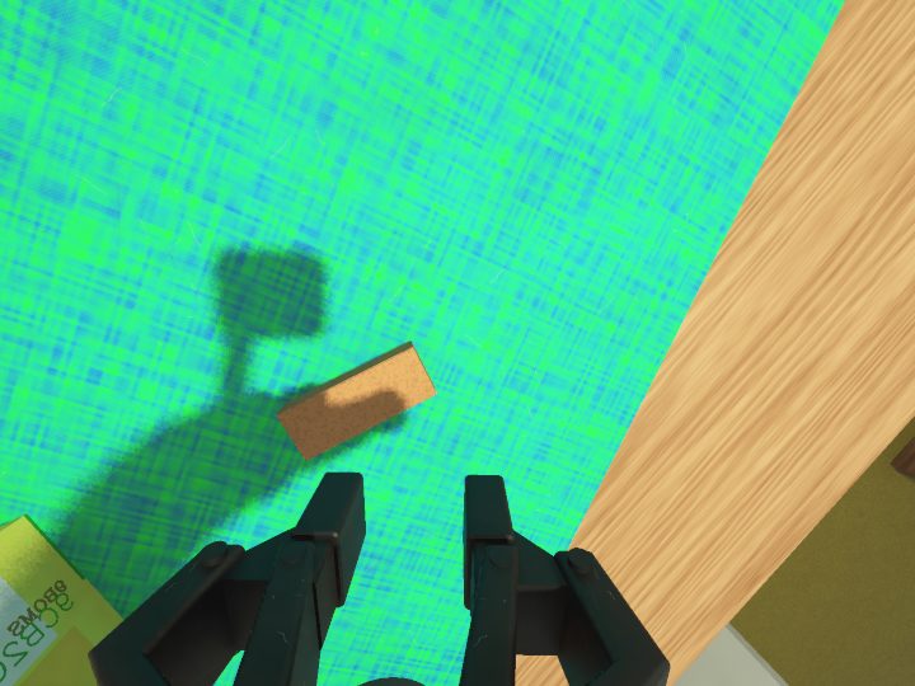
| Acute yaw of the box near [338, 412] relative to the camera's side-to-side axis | 25 degrees |
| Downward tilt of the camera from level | 75 degrees |
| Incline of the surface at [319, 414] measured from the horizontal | 0 degrees |
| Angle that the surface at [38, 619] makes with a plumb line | 0 degrees |
